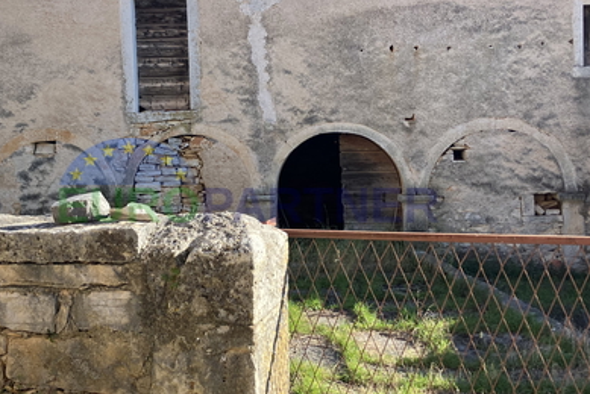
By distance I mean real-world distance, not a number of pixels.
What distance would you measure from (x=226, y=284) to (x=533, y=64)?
786cm

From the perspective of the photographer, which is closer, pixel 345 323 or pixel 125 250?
pixel 125 250

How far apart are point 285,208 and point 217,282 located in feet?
29.4

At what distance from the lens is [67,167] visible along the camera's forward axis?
9343mm

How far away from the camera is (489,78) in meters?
9.28

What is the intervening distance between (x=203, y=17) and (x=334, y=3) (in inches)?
75.8

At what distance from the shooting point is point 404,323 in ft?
20.1

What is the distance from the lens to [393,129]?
937 cm

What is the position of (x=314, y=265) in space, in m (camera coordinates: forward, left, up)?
(8.05, -0.24, -0.86)

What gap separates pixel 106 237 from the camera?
2743mm

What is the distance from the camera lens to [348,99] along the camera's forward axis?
932 cm

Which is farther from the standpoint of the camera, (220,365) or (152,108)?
(152,108)

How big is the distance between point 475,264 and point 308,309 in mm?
3393

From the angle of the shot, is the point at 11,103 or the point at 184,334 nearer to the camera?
the point at 184,334

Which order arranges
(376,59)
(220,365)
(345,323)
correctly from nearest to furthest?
(220,365) → (345,323) → (376,59)

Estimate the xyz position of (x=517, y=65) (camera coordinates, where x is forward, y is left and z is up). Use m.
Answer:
(9.27, -3.16, 1.87)

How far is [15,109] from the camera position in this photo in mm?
9302

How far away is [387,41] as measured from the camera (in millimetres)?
9272

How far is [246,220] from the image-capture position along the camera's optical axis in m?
3.06

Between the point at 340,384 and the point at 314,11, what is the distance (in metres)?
6.08

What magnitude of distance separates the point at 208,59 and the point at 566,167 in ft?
17.6

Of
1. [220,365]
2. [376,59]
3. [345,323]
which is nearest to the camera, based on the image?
[220,365]

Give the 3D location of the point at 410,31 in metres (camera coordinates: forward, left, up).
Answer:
(9.27, -1.66, 2.40)
